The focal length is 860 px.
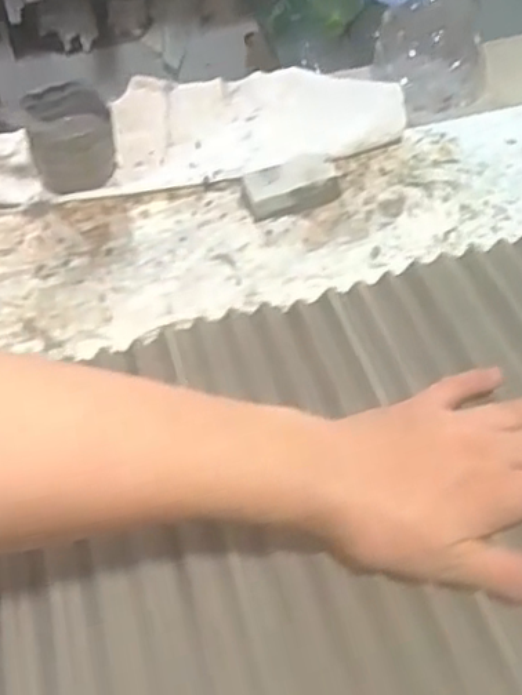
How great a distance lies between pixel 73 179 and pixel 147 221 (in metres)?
0.07

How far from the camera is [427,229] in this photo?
2.068ft

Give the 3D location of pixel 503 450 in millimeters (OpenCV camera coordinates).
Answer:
(112, 47, 399)

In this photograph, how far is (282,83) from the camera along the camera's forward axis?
74.6cm

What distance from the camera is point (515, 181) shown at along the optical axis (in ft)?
2.16

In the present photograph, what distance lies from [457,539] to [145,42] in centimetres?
138.3

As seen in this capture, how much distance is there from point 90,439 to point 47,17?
1.40m

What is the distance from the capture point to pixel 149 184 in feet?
2.20

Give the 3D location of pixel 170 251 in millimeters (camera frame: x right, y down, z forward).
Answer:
(-66, -70, 621)

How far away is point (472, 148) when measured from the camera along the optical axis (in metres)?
0.69

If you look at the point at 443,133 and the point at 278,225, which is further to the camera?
the point at 443,133

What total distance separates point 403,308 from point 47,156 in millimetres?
299

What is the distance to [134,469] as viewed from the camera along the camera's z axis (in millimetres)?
318

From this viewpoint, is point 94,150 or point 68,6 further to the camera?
point 68,6

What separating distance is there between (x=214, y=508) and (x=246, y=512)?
1.4 centimetres

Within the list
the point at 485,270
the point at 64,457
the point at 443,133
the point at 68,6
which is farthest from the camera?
the point at 68,6

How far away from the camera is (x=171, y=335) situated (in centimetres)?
49.6

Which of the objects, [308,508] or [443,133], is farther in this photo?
[443,133]

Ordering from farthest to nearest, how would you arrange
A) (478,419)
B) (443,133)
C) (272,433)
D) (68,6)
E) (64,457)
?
(68,6), (443,133), (478,419), (272,433), (64,457)

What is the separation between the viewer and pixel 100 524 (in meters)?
0.32

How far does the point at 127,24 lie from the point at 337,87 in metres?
0.97

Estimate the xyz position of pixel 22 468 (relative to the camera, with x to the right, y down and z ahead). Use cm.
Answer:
(-8.0, 4.0, 29.2)

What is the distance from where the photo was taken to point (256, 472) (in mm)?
343
